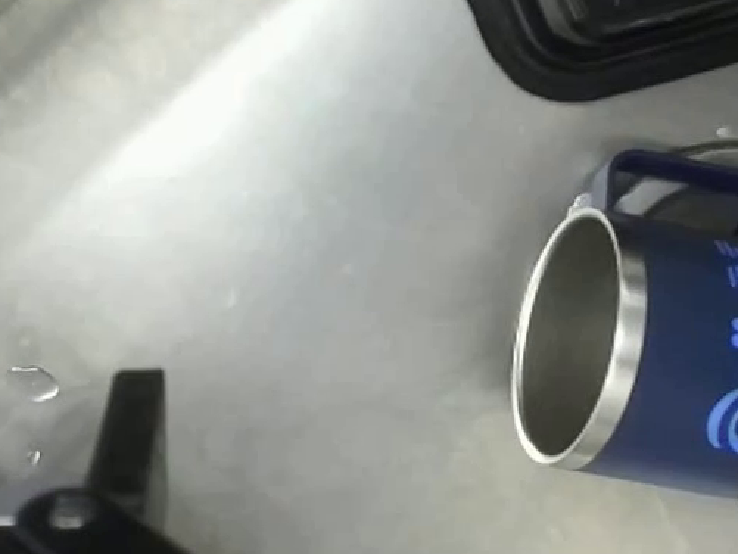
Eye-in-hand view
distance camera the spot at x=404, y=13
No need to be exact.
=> approx. 15 in
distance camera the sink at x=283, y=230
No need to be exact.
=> approx. 16 in
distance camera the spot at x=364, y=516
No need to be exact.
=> approx. 17 in
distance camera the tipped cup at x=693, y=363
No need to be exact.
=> approx. 13 in
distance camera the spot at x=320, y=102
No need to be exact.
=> approx. 15 in
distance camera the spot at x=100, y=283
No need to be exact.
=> approx. 16 in
